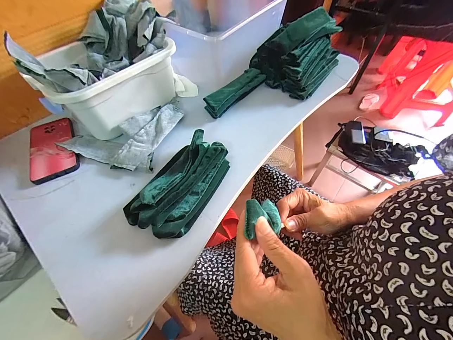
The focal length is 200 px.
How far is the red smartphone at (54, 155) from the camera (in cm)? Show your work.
Edge pixels: (54, 120), (54, 179)
Real span across the line of sight: about 11.8 cm
Apparent span = 179 - 120 = 59 px
Distance from the camera = focal length * real span / apparent span = 200 * 11.8 / 59 = 40.0 cm
